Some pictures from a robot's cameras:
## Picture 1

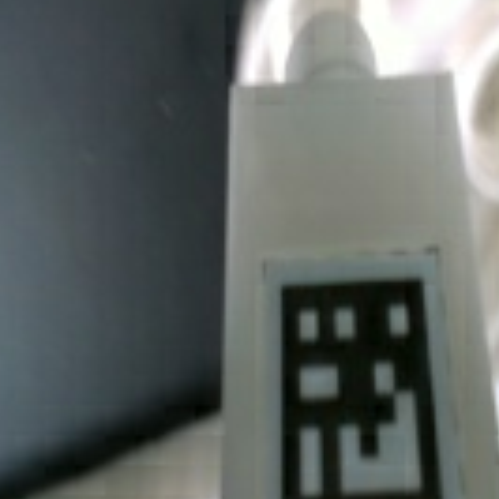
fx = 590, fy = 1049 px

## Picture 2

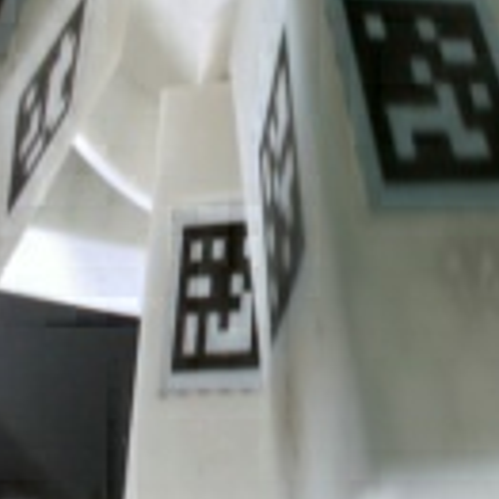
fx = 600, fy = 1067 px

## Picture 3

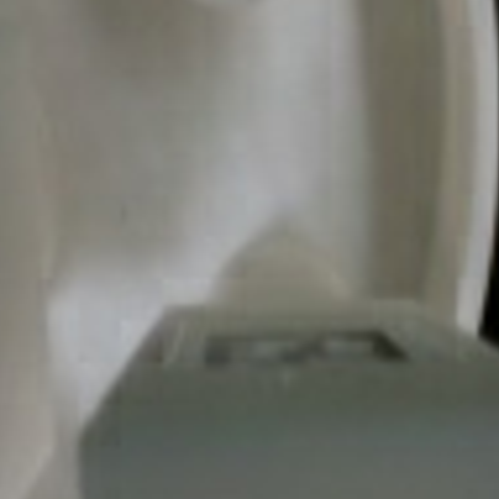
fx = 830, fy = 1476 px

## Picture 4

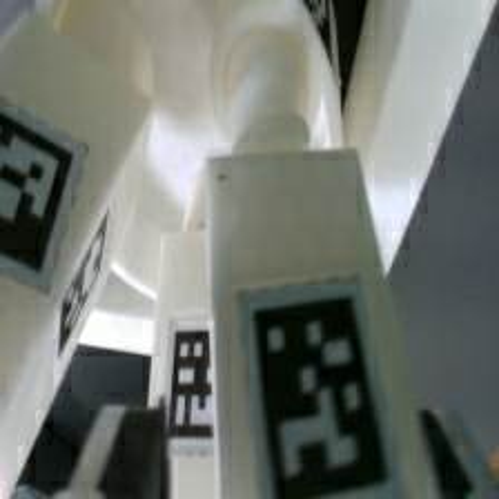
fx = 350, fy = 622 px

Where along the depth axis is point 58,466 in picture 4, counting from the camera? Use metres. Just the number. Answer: 0.316
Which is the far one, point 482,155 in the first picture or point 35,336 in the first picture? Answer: point 35,336 in the first picture
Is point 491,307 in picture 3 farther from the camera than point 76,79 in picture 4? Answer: yes
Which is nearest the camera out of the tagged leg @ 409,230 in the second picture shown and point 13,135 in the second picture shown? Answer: tagged leg @ 409,230 in the second picture shown
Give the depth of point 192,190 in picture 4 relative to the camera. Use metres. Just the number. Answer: 0.150
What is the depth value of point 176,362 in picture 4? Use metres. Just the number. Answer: 0.124
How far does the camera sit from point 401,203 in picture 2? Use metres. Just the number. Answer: 0.067
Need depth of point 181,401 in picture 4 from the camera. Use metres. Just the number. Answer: 0.121
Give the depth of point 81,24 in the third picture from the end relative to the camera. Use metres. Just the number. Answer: 0.120
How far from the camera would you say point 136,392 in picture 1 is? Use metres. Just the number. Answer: 0.228
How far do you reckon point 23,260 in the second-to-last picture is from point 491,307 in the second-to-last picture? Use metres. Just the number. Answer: 0.079
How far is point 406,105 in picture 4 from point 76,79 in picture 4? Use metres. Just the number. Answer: 0.093
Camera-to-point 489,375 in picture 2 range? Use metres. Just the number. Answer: 0.058
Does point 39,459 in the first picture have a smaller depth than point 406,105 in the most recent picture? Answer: no
